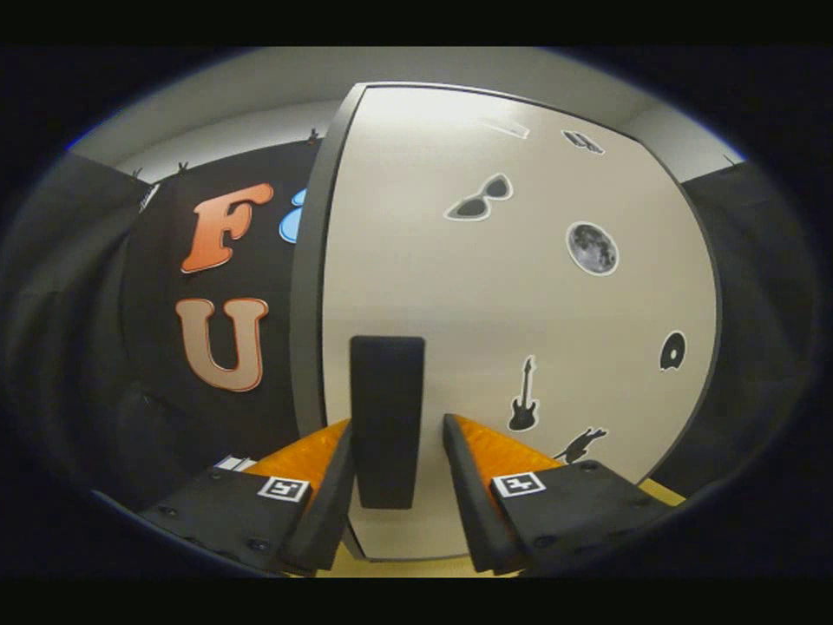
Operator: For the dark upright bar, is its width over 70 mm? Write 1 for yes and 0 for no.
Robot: 0
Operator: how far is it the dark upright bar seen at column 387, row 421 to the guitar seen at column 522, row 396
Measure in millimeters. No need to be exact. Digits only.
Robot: 79
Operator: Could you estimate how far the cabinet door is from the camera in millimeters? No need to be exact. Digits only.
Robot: 135
